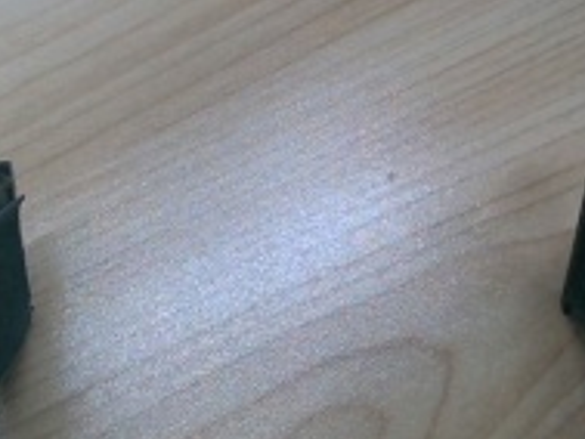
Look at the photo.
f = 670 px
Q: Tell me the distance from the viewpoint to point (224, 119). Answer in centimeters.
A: Close to 11.5 centimetres.
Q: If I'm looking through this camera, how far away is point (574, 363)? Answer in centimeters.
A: The camera is 10.3 centimetres from point (574, 363).
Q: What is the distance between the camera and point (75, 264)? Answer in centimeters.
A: Approximately 10.2 centimetres.
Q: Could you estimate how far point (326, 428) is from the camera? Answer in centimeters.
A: The depth is 9.5 centimetres.
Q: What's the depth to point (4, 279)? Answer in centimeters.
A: Point (4, 279) sits about 8.4 centimetres away.
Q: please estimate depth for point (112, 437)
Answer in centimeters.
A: Maybe 9.2 centimetres.
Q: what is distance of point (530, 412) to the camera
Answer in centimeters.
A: Depth: 9.9 centimetres.
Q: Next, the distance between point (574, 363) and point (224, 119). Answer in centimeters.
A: roughly 6.7 centimetres
